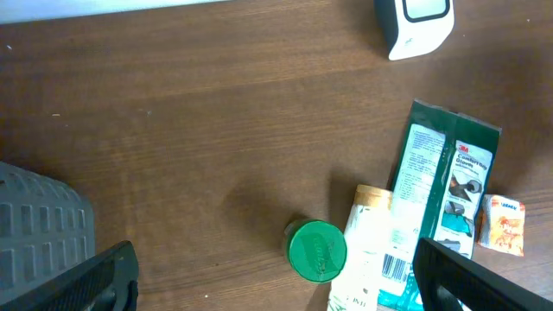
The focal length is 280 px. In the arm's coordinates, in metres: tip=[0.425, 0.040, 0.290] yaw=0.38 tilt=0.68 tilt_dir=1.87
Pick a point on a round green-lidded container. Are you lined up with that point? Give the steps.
Round green-lidded container: at (315, 247)
Going straight down, the gripper lands at: (260, 227)
Error right in the image ≈ 0.059 m
Error up in the image ≈ -0.018 m
Image right, in the arm's axes = (cos(yaw), sin(yaw)) = (cos(0.38), sin(0.38)) = (0.929, 0.371)
Image up, in the arm's axes = (-sin(yaw), cos(yaw)) = (-0.371, 0.929)
Move = error right * image right + error up * image up = 0.059 * (0.929, 0.371) + (-0.018) * (-0.371, 0.929) = (0.061, 0.005) m
New position = tip + move = (0.425, 0.040) + (0.061, 0.005) = (0.486, 0.045) m
Distance to move = sqrt(0.061^2 + 0.005^2) = 0.061 m
Lined up (within 0.02 m)? 0.061 >= 0.02, so no
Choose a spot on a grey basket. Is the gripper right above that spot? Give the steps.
Grey basket: at (47, 216)
Going straight down, the gripper lands at: (260, 227)
Error right in the image ≈ -0.201 m
Error up in the image ≈ 0.010 m
Image right, in the arm's axes = (cos(yaw), sin(yaw)) = (cos(0.38), sin(0.38)) = (0.929, 0.371)
Image up, in the arm's axes = (-sin(yaw), cos(yaw)) = (-0.371, 0.929)
Move = error right * image right + error up * image up = -0.201 * (0.929, 0.371) + 0.010 * (-0.371, 0.929) = (-0.190, -0.065) m
New position = tip + move = (0.425, 0.040) + (-0.190, -0.065) = (0.235, -0.025) m
Distance to move = sqrt((-0.190)^2 + (-0.065)^2) = 0.201 m
Lined up (within 0.02 m)? 0.201 >= 0.02, so no
